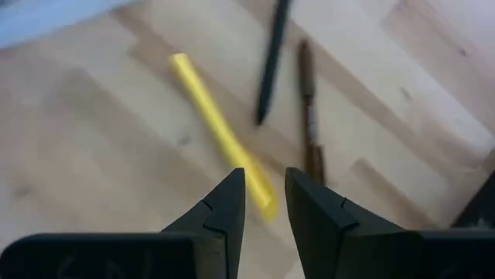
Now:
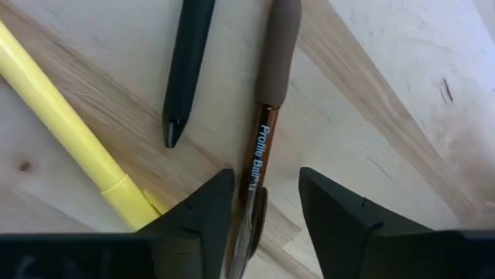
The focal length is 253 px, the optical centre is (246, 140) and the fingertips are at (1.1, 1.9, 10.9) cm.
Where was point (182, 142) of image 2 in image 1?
[265, 125]
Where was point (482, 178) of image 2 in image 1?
[452, 150]
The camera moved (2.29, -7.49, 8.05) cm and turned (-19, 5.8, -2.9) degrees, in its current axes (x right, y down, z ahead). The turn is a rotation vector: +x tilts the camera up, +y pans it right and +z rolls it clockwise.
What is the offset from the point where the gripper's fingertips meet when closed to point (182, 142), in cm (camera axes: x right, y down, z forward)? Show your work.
Match in image 1: (265, 125)
Lens distortion: small
With the camera's turn undone = (265, 125) rotated by (19, -5.8, 2.9) degrees = (243, 36)
Shift in y = 36 - 142 = -106 px
Pixels from centre = 36 - 140 = -104 px
Depth = (focal length * move down - pixels from centre * move ahead) / shift = (253 * (-7.49) - (-104) * 8.05) / (-106) = (-1894.97 - (-837.2)) / (-106) = -1057.77 / (-106) = 10.0 cm
Right of the camera = (x - centre x) * depth / focal length = (182 - 246) * 10.0 / 253 = -2.5 cm
Down from the camera = (y - centre y) * depth / focal length = (142 - 140) * 10.0 / 253 = 0.1 cm
From the fingertips = (right, down, depth) - fingertips = (-2.5, 0.1, 10.0) - (1.1, 1.9, 10.9) = (-3.6, -1.8, -0.9) cm
Would the fingertips close on that exact spot? no
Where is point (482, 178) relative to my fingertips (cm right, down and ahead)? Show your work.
Match in image 1: (452, 150)
Lens distortion: small
With the camera's turn undone = (452, 150) rotated by (19, -5.8, 2.9) degrees = (420, 76)
Shift in y = 76 - 178 = -102 px
Pixels from centre = 76 - 140 = -64 px
Depth = (focal length * move down - pixels from centre * move ahead) / shift = (253 * (-7.49) - (-64) * 8.05) / (-102) = (-1894.97 - (-515.2)) / (-102) = -1379.77 / (-102) = 13.5 cm
Right of the camera ~ 12.8 cm
Down from the camera ~ 2.1 cm
From the fingertips = (right, down, depth) - fingertips = (12.8, 2.1, 13.5) - (1.1, 1.9, 10.9) = (11.7, 0.2, 2.6) cm
Would the fingertips close on that exact spot? no
